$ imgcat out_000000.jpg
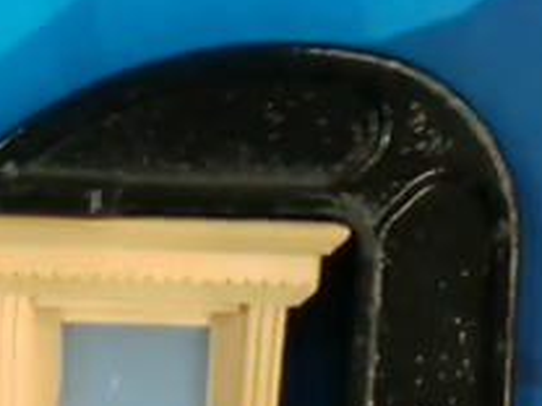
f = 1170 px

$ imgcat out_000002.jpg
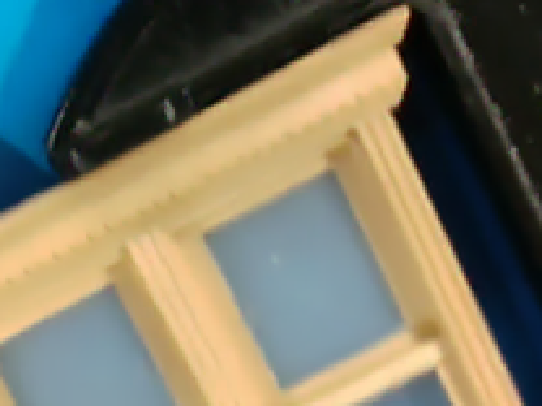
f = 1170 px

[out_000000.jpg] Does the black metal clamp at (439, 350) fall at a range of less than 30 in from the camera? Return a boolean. True
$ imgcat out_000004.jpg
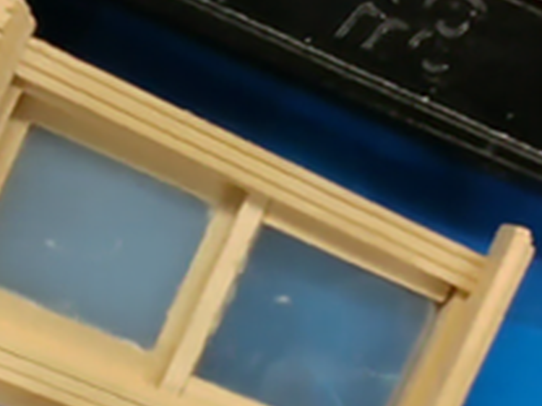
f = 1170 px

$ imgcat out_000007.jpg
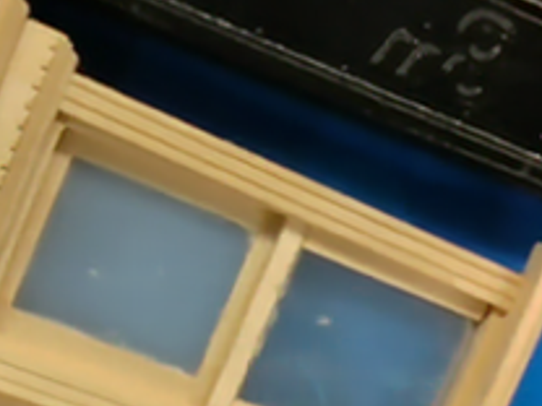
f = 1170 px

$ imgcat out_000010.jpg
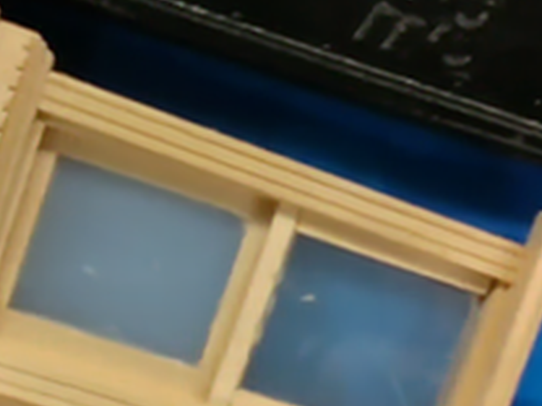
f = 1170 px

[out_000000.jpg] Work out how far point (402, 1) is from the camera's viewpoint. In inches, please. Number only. 11.9
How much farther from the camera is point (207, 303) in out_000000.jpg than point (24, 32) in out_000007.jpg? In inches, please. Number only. 1.5
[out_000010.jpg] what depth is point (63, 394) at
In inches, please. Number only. 10.6
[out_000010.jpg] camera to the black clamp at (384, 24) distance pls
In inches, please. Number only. 10.8
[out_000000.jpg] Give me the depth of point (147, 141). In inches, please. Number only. 11.0
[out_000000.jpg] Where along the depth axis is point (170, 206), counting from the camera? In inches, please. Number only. 11.0
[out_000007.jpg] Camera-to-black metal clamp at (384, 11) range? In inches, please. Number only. 11.0
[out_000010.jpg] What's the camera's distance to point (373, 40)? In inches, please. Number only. 10.8
